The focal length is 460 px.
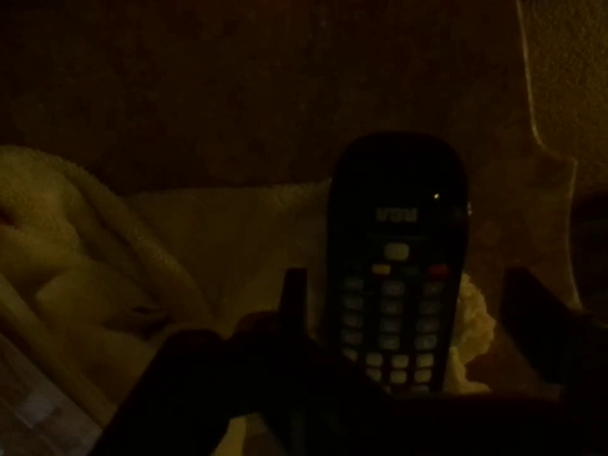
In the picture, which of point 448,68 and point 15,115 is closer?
point 448,68

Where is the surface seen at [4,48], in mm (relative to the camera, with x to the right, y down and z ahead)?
(-119, -71, 190)

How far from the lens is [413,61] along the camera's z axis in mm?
174

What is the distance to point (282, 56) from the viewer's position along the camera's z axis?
179mm

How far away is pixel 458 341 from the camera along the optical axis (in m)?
0.186

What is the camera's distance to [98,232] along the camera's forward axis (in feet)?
0.652

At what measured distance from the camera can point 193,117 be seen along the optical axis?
0.192 metres

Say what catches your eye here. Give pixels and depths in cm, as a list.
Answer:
- black remote (398, 190): 15.2 cm
- cream cloth (97, 253): 19.8 cm
- cluttered table (217, 89): 18.7 cm

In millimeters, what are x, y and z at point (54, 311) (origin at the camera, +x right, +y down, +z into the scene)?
(-85, 28, 161)

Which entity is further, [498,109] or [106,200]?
[106,200]

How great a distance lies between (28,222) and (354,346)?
13.6 cm

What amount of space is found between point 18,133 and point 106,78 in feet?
0.162

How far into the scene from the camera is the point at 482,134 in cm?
18.1

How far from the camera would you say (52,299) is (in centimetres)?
16.3

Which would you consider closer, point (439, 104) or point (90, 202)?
point (439, 104)

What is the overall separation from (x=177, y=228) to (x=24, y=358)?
2.82 inches

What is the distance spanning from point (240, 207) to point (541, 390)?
0.172 metres

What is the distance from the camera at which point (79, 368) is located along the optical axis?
0.152m
